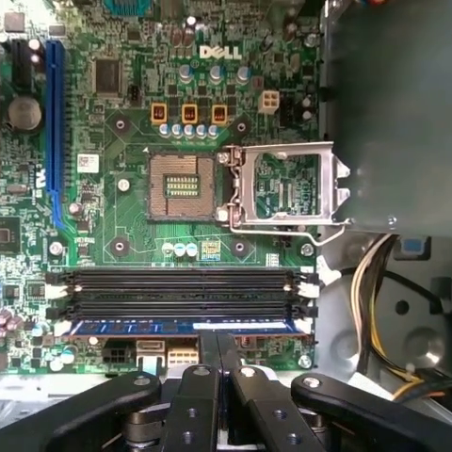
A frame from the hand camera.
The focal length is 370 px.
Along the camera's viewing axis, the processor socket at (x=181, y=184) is 232 mm out.
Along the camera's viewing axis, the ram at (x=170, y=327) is 219 mm out.
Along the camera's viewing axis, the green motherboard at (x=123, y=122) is 231 mm out.
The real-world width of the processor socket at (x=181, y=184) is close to 40 mm.
